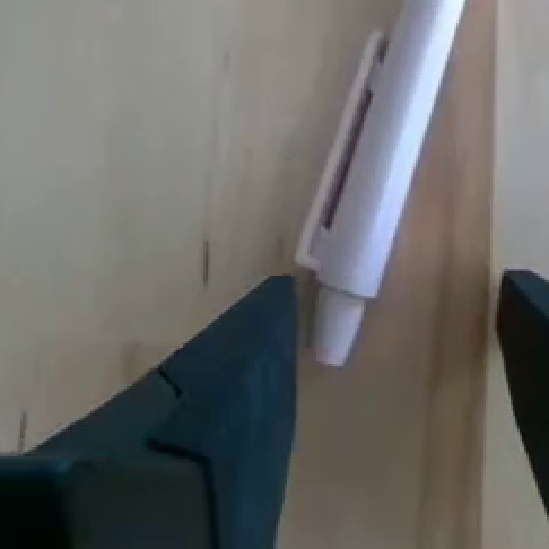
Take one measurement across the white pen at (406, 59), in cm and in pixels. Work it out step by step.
True size ≈ 1.3 cm
Edges: (367, 47), (444, 71)
Apparent size = sqrt((444 - 367)^2 + (71 - 47)^2) = 81 px
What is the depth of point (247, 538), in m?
0.07
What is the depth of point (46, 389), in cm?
11.2
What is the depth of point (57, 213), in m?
0.11
